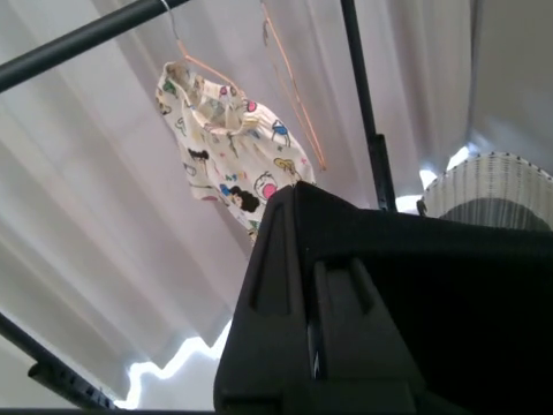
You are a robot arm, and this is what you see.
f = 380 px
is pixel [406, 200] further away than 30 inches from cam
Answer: yes
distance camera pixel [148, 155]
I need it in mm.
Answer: Pixel [148, 155] sits about 991 millimetres away.
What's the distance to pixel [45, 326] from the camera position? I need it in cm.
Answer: I'd say 103.6 centimetres.
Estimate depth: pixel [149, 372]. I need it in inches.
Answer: Looks like 50.7 inches.
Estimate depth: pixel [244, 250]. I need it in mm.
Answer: Around 1257 millimetres.
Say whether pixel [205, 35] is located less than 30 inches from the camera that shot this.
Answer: no
